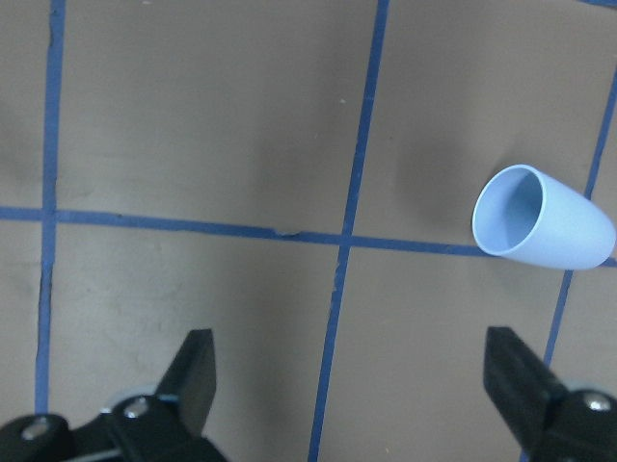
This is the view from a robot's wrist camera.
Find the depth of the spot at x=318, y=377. Approx. 42 cm.
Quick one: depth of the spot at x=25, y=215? Approx. 34 cm.
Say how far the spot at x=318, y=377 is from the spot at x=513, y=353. Approx. 32 cm.
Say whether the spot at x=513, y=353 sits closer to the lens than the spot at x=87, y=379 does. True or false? True.
